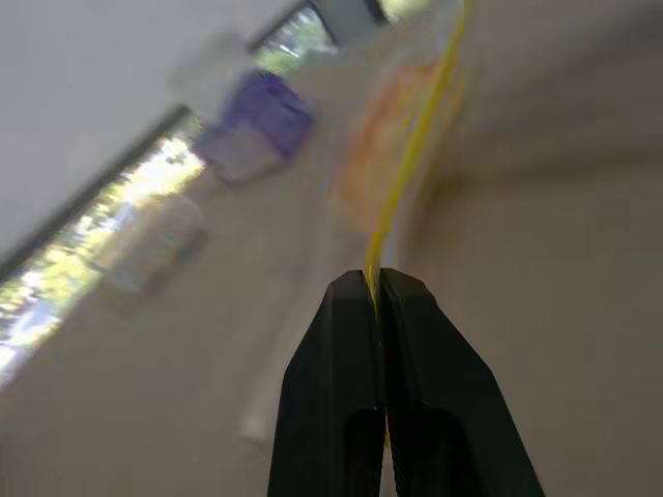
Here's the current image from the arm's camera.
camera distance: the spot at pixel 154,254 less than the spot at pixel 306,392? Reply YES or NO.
NO
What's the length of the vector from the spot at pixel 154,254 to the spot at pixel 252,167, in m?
0.127 meters
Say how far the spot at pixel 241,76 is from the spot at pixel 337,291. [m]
0.374 meters
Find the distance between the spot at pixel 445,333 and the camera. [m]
0.071 meters
